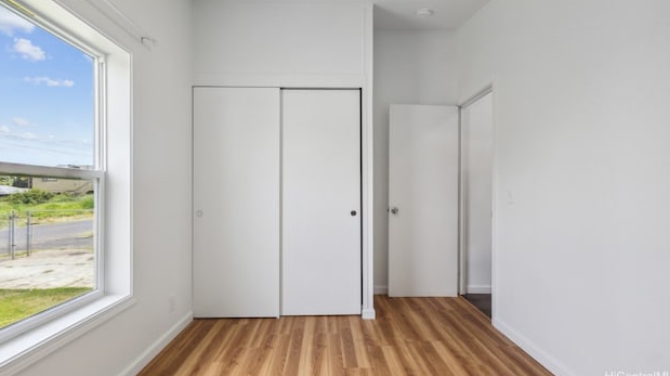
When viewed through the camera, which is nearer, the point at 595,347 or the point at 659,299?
the point at 659,299

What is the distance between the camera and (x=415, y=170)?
3.23 meters

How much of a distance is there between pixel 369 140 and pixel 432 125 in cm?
94

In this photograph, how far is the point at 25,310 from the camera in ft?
4.44

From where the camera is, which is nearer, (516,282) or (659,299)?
(659,299)

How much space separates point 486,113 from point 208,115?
9.56 feet

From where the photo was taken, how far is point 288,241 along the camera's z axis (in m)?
2.72

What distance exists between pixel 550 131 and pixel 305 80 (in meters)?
1.89

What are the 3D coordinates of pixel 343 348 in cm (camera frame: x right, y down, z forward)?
(6, 116, 218)

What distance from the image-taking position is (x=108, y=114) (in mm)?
1800

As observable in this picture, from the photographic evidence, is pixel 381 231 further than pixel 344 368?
Yes

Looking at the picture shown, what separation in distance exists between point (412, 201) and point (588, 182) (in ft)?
5.46

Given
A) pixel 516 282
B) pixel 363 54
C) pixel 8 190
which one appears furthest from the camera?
pixel 363 54

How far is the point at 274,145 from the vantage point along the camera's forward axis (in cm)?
267

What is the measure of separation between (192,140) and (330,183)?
1279 millimetres

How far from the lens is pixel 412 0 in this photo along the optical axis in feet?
8.82

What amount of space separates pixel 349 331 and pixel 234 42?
265cm

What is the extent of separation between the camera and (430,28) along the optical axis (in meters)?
3.26

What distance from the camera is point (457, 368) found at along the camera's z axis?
76.3 inches

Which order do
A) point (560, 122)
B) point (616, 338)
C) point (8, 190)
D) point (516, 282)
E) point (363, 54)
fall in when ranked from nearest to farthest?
point (8, 190) < point (616, 338) < point (560, 122) < point (516, 282) < point (363, 54)

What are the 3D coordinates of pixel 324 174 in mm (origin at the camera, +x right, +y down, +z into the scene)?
(-99, -118, 2720)

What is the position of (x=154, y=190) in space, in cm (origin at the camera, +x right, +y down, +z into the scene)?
(-125, 1, 208)

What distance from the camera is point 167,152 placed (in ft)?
7.41
